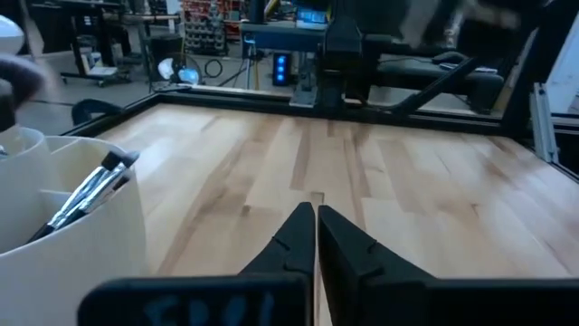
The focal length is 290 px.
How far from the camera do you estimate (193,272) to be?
23.6 centimetres

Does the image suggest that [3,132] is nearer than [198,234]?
Yes

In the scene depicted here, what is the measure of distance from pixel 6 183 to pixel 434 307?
0.200 m

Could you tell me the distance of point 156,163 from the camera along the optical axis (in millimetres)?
390

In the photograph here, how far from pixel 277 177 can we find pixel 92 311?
13.49 inches

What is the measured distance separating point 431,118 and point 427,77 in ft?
1.042

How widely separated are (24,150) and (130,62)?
4.442 metres

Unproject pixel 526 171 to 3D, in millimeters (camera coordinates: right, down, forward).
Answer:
(356, 9, 440)

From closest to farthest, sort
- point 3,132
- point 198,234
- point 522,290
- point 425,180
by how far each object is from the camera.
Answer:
point 522,290, point 3,132, point 198,234, point 425,180

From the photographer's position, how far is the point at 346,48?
0.533 metres

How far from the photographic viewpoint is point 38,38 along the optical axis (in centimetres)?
380.7

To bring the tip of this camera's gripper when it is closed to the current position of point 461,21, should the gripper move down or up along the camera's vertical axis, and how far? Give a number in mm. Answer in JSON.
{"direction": "up", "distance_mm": 139}

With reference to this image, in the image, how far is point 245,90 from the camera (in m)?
0.691

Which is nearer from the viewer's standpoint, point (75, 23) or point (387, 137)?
point (387, 137)

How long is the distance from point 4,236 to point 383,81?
882 mm

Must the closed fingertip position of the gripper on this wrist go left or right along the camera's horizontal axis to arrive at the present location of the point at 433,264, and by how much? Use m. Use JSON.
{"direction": "right", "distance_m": 0.116}

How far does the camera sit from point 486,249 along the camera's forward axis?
28.1 cm

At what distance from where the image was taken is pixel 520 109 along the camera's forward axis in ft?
1.783

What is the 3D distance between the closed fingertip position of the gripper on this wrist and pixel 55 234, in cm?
12.7

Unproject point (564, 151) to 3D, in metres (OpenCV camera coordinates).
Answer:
(0.462, -0.024, 0.492)

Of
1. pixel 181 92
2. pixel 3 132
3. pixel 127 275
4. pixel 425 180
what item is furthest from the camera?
pixel 181 92

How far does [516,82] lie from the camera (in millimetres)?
534

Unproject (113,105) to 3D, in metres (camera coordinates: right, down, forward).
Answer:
(-0.304, -0.102, 0.495)

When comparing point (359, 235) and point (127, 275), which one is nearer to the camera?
point (359, 235)

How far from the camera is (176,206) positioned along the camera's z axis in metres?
0.311

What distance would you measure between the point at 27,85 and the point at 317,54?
1.515ft

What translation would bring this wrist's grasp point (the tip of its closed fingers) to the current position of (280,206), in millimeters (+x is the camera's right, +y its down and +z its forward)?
(-22, 26, 212)
